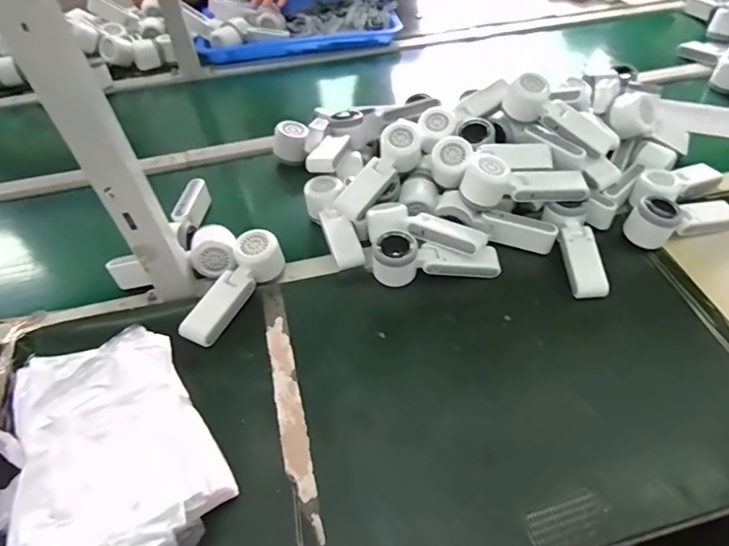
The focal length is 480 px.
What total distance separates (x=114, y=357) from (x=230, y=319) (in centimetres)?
13.3

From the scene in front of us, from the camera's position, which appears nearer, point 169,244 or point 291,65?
point 169,244

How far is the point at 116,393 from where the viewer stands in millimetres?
497

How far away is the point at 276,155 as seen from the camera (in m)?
0.871

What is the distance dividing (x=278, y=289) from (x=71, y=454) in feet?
0.953

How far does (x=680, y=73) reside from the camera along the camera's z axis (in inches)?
39.88

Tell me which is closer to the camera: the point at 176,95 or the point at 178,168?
the point at 178,168

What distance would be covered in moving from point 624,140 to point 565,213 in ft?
0.705

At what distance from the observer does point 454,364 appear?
21.71 inches

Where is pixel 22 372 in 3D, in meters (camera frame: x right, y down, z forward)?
(-0.348, 0.104, 0.508)

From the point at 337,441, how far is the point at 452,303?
226 mm

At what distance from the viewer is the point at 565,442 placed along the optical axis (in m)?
0.496

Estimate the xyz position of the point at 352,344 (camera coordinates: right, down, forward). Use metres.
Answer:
(-0.014, 0.088, 0.586)

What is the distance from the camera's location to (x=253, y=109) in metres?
1.223

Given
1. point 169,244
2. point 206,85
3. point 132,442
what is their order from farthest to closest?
point 206,85 > point 169,244 > point 132,442

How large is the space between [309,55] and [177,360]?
857 millimetres

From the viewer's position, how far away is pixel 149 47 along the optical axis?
113.6 cm

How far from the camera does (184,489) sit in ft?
1.403

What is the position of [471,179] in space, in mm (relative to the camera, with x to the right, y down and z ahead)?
(145, -124, 648)

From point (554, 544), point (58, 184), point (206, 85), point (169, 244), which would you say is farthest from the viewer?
point (206, 85)

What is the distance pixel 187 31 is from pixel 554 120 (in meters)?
0.845

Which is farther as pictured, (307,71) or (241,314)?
(307,71)

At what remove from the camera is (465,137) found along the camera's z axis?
2.327ft
